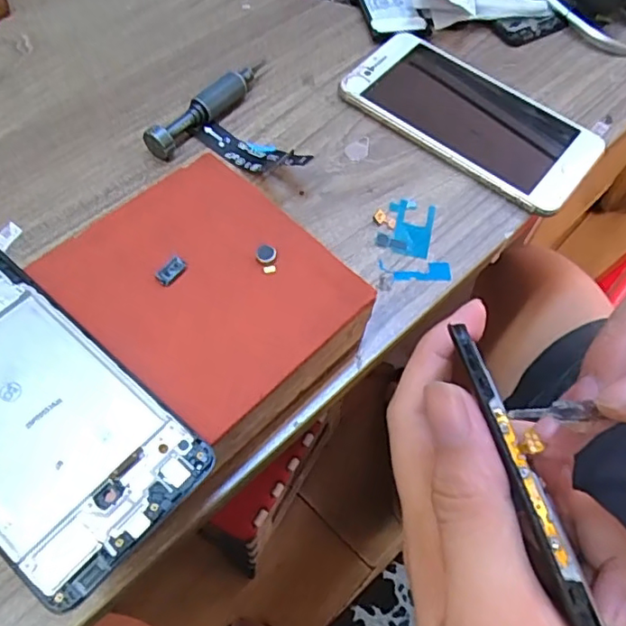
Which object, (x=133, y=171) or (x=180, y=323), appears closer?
(x=180, y=323)

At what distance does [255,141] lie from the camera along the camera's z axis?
34.8 cm

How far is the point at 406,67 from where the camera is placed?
371 millimetres

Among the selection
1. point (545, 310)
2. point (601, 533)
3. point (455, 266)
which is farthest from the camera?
point (545, 310)

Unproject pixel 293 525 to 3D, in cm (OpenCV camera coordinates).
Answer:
(-3.1, 34.1, 93.6)

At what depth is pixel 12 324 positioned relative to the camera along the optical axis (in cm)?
23.5

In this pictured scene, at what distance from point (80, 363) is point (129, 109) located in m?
0.20

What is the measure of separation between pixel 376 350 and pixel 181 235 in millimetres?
108

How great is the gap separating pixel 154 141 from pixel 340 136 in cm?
11.0

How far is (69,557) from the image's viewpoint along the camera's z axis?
19.3 centimetres

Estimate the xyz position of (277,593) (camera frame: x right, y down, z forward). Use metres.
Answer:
(-0.055, 0.431, 0.897)

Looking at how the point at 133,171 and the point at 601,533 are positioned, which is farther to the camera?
the point at 133,171

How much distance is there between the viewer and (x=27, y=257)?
0.30 metres

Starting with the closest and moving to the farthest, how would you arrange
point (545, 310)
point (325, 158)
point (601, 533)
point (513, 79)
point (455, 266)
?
point (601, 533) → point (455, 266) → point (325, 158) → point (513, 79) → point (545, 310)

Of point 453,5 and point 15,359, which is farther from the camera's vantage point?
point 453,5

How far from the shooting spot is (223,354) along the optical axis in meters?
0.24

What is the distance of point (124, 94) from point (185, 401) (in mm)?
231

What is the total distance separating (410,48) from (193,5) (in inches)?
6.16

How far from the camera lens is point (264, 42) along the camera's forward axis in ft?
1.29

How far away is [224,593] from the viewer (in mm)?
888

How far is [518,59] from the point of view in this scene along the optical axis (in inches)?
15.70

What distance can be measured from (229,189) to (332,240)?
66 mm

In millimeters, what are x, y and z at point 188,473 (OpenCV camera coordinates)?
(-45, 58, 211)
